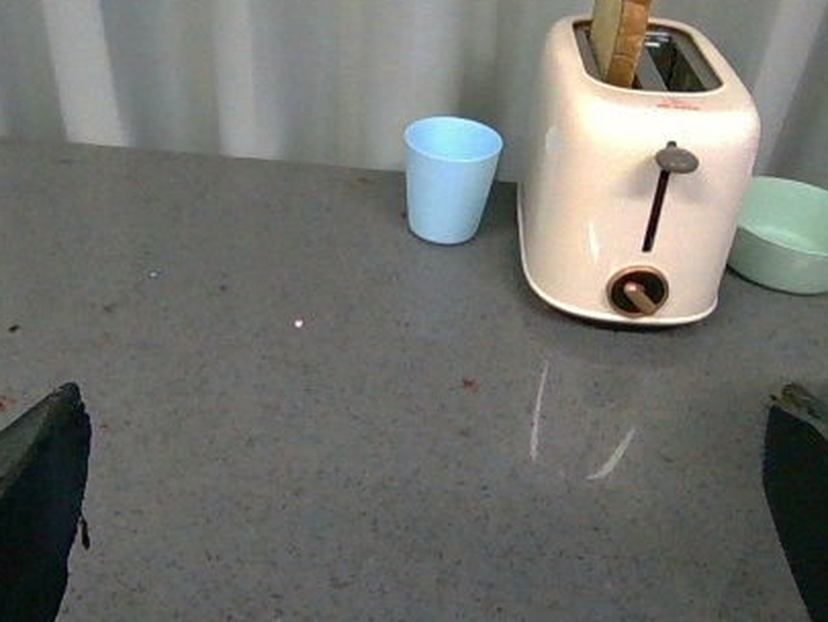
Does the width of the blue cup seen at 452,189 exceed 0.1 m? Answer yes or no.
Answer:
no
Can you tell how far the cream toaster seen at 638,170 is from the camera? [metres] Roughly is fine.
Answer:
0.49 m
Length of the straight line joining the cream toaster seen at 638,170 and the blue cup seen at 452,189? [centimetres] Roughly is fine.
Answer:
16 cm
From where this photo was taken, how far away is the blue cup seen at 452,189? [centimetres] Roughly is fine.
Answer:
62 cm
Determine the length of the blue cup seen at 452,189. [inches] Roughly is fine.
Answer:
4 in
